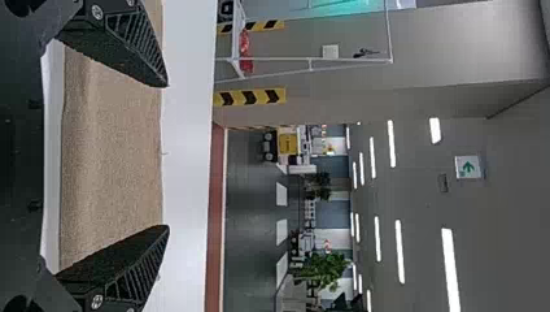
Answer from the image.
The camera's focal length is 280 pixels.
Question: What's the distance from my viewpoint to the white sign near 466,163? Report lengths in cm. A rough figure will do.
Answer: 281 cm from the camera.

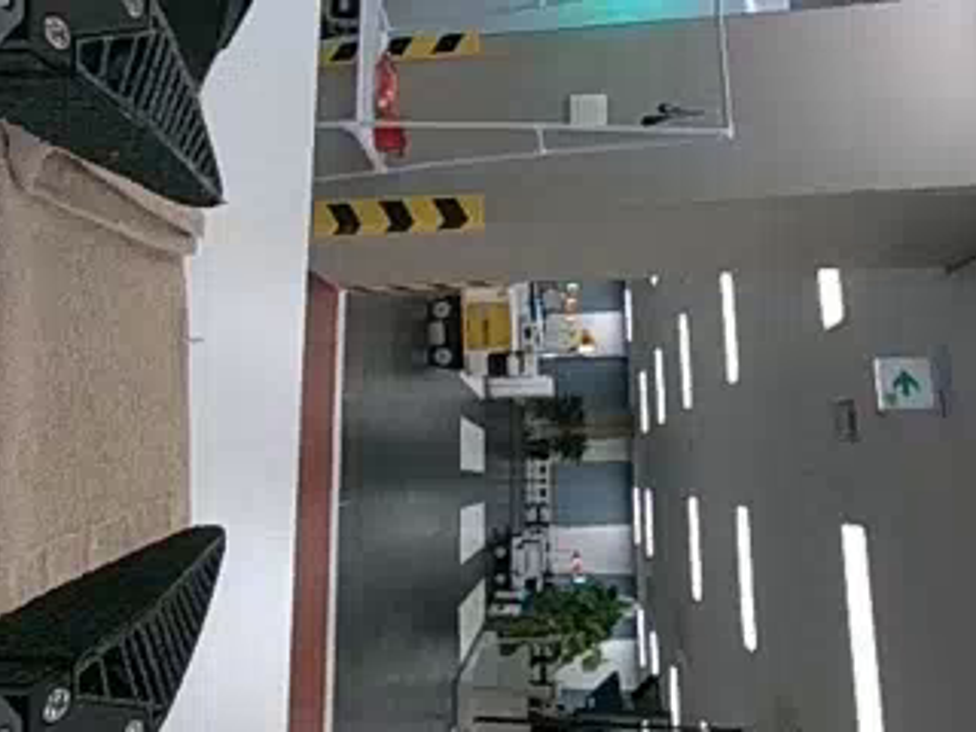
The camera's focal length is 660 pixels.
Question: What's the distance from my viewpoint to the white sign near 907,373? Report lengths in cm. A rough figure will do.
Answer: 285 cm from the camera.

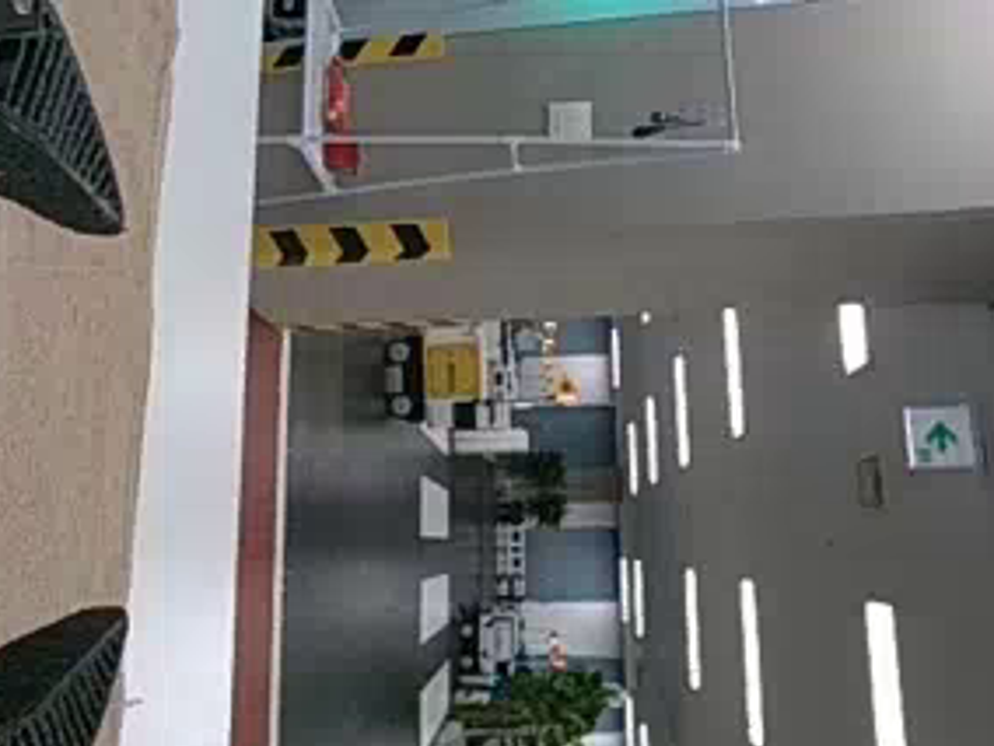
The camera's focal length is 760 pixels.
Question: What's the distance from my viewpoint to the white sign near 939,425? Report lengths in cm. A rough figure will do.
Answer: 280 cm from the camera.

